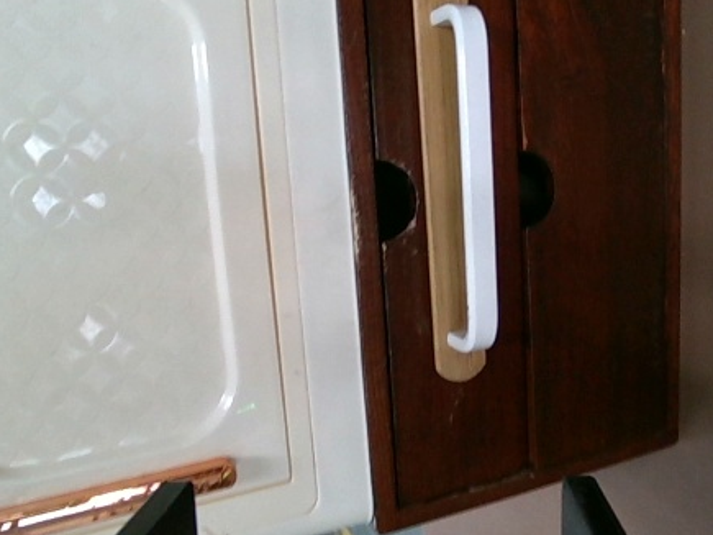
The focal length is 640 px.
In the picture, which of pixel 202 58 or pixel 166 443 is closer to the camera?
pixel 202 58

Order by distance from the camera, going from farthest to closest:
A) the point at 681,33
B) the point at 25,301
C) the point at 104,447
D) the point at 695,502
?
1. the point at 695,502
2. the point at 681,33
3. the point at 104,447
4. the point at 25,301

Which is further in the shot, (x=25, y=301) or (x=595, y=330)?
(x=595, y=330)

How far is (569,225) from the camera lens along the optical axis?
1.130ft

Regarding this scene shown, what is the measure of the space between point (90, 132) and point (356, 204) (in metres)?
0.116

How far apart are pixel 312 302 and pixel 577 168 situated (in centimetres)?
16.3

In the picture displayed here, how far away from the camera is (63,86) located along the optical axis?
10.33 inches

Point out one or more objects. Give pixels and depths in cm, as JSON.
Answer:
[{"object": "white bar handle", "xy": [467, 173], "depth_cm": 28.5}]

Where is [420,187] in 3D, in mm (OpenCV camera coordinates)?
(32, -39, 312)

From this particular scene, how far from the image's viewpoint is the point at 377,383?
0.324 metres

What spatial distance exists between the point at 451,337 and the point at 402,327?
2.7 centimetres

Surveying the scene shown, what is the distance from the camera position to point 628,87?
34.2cm

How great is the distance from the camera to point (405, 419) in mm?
334

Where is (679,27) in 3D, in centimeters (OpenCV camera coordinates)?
(18.4, -13.7, 34.2)

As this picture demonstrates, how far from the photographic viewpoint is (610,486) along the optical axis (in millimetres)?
465

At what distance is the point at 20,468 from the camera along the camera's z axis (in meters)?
0.282

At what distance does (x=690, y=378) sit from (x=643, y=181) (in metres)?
0.127

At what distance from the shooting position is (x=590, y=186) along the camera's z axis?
344mm
